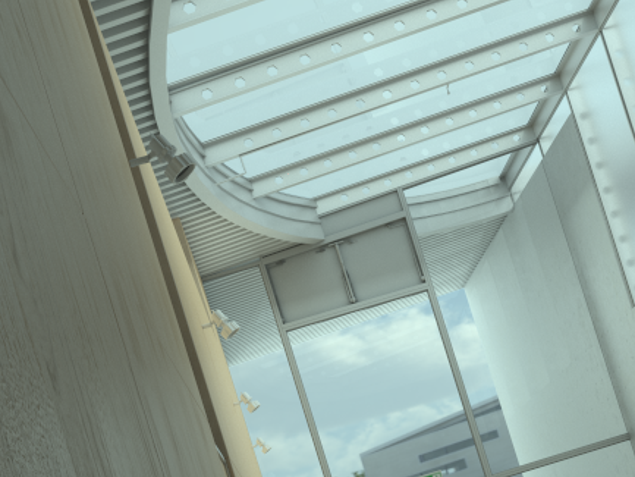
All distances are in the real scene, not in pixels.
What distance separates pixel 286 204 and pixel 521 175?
3.20 m

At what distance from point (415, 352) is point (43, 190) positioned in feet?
48.5

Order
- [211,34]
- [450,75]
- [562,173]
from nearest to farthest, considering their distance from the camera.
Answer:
[211,34] < [450,75] < [562,173]

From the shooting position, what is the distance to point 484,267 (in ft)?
53.9

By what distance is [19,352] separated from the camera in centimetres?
96

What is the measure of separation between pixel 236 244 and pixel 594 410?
5.02m

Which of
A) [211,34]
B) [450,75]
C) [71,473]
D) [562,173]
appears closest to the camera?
[71,473]

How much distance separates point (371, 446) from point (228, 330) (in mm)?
8422

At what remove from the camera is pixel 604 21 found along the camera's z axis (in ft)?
43.9

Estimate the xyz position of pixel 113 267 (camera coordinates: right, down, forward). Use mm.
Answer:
(-344, 55, 2183)

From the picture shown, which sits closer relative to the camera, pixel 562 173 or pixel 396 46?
pixel 396 46

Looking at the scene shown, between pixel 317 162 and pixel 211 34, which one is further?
pixel 317 162

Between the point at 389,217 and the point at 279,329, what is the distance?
204cm

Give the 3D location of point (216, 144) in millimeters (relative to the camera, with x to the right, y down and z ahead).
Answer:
(-1004, -888, 13221)

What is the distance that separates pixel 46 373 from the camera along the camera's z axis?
3.47 feet

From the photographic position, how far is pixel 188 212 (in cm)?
1342

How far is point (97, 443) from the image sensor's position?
4.02 ft

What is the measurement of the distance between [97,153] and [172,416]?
64 cm

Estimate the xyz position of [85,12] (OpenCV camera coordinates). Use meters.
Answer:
(-0.95, -0.90, 5.62)

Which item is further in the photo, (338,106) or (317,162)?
(317,162)

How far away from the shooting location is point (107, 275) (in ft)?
6.60

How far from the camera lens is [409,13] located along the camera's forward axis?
11.8 meters

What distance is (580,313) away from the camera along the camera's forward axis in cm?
1627
